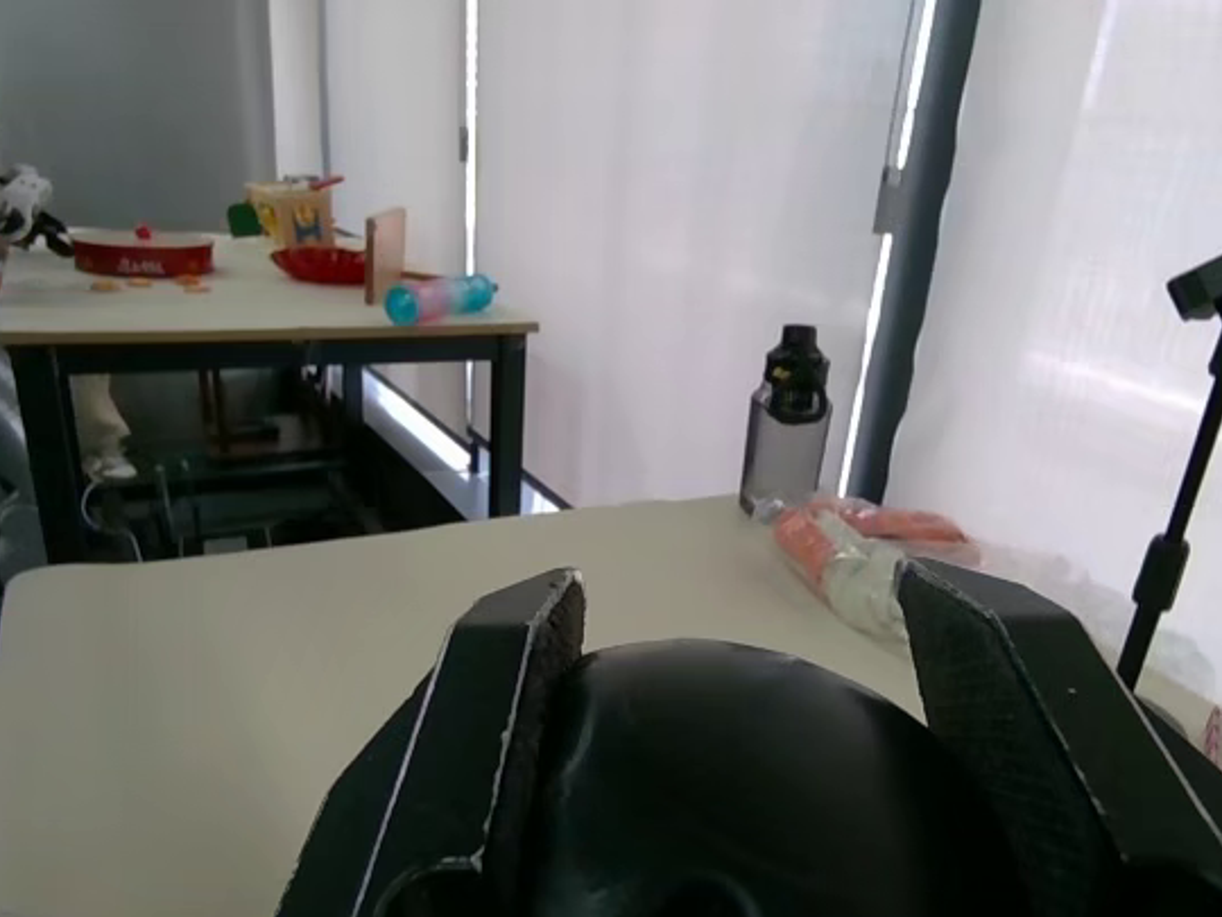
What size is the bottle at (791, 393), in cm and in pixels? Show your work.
Real span ≈ 18.3 cm
Edges: (780, 496), (799, 327)
Span in the image = sqrt((799 - 780)^2 + (496 - 327)^2) = 170 px
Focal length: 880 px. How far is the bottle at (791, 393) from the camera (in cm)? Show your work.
Depth = focal length * real span / span in the image = 880 * 18.3 / 170 = 94.7 cm
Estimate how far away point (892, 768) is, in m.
0.07
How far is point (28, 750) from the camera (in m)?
0.53
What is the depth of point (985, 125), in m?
0.98
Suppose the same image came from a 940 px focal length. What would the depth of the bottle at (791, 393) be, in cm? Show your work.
Depth = focal length * real span / span in the image = 940 * 18.3 / 170 = 101.2 cm
